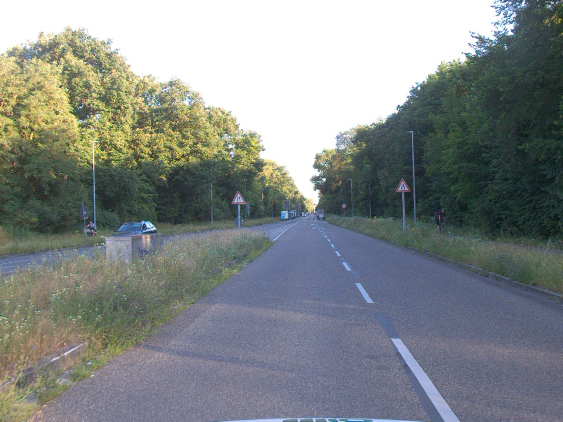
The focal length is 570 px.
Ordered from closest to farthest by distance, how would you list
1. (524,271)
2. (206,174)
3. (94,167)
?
(524,271)
(94,167)
(206,174)

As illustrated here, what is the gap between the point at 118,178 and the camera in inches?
2326

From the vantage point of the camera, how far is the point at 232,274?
47.8 feet

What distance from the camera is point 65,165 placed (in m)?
47.4

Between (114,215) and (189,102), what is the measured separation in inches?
936

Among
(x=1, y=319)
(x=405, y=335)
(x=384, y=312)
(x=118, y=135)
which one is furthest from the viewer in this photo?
(x=118, y=135)

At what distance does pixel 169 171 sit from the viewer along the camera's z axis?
2651 inches

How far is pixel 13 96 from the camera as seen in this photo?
5002 cm

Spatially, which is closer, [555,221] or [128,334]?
[128,334]

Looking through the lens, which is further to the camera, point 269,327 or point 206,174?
point 206,174

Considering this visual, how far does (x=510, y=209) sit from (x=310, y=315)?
72.3 ft

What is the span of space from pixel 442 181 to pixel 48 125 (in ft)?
103

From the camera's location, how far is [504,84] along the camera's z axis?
22.6m

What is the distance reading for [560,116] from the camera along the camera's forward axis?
2079cm

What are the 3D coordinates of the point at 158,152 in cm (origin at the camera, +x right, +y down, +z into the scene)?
(-1561, -711, 7287)

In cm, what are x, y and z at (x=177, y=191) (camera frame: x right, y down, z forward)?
(-1414, -258, 7772)

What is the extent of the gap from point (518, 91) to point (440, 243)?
7.43 metres

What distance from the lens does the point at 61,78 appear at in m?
57.1

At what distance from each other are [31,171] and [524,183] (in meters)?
36.6

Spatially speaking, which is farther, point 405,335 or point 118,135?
point 118,135

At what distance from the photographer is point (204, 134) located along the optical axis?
76.5 m

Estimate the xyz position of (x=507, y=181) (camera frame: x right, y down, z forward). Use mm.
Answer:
(10565, -1325, 26214)

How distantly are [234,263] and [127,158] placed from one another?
47952 millimetres
